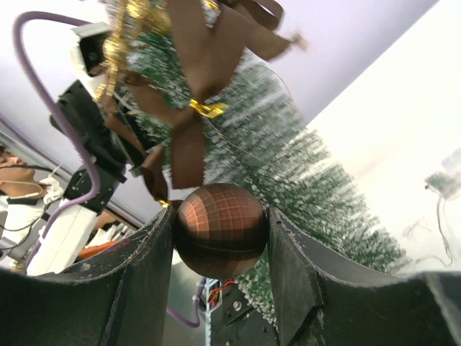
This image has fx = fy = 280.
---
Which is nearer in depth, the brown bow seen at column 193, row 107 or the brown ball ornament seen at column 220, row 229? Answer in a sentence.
Looking at the brown bow seen at column 193, row 107 and the brown ball ornament seen at column 220, row 229, what sits nearer the lens is the brown ball ornament.

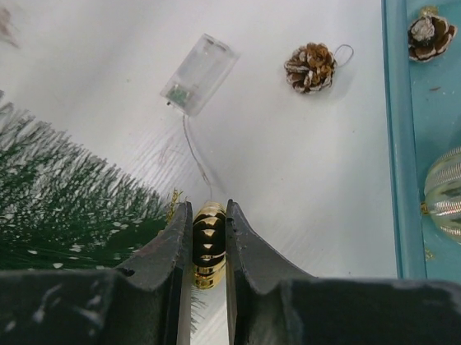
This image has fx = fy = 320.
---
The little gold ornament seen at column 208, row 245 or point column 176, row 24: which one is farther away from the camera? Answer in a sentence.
In terms of distance to the camera, between the little gold ornament seen at column 208, row 245 and point column 176, row 24 the larger belongs to point column 176, row 24.

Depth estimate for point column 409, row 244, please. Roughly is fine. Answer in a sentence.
Along the camera's viewing axis, point column 409, row 244 is 19 centimetres out.

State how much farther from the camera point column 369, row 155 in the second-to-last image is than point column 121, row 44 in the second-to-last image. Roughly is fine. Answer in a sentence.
From the viewpoint, point column 369, row 155 in the second-to-last image is farther than point column 121, row 44 in the second-to-last image by approximately 27 centimetres.

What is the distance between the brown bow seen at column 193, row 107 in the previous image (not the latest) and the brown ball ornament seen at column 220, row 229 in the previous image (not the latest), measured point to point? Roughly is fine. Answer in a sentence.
As the crow flies, the brown bow seen at column 193, row 107 in the previous image (not the latest) to the brown ball ornament seen at column 220, row 229 in the previous image (not the latest) is 7 centimetres.

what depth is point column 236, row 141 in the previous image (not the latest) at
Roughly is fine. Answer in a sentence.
The z-distance from the camera to point column 236, row 141 in the previous image (not the latest) is 21 centimetres.

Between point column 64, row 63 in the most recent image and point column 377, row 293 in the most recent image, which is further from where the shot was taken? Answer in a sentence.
For point column 377, row 293 in the most recent image versus point column 64, row 63 in the most recent image, the deeper object is point column 64, row 63 in the most recent image.

